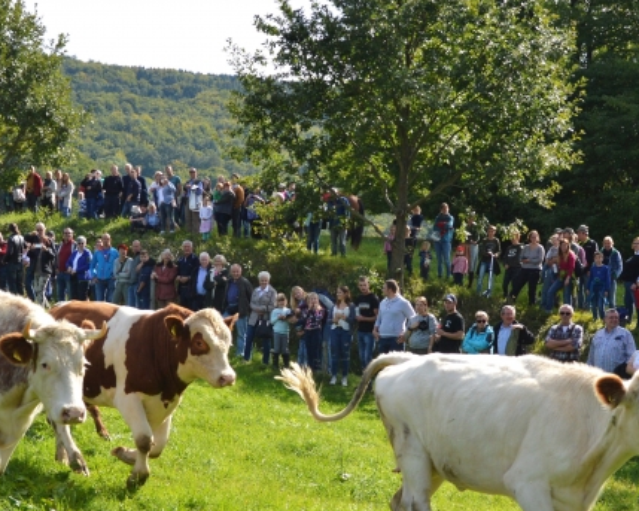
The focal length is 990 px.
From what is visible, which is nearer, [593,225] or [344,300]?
[344,300]

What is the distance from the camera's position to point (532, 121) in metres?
25.0

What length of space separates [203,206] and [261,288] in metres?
7.55

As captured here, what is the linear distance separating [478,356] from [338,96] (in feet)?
52.4

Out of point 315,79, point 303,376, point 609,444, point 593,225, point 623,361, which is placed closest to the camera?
point 609,444

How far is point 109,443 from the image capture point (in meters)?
12.5

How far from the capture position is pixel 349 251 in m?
30.3

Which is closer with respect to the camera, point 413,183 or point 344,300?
point 344,300

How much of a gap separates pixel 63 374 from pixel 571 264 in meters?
15.2

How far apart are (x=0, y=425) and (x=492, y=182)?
18356 millimetres

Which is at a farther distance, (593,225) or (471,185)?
(593,225)

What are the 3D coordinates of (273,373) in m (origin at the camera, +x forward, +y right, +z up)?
(21.33, -1.00, -2.55)

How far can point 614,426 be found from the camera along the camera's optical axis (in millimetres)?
8427

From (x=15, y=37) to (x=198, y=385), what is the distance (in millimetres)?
20249

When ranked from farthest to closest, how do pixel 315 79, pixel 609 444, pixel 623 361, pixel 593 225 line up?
pixel 593 225, pixel 315 79, pixel 623 361, pixel 609 444

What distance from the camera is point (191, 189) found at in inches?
1149

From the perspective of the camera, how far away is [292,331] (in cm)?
2394

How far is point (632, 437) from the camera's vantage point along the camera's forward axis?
8.37 metres

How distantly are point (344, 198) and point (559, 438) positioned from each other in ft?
59.7

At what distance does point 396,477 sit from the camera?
13.6 meters

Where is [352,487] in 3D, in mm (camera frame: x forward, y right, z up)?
(12723, 418, -2990)

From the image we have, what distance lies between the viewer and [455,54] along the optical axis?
24641 millimetres

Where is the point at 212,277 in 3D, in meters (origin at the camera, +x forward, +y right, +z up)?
(22.61, -2.47, -0.51)
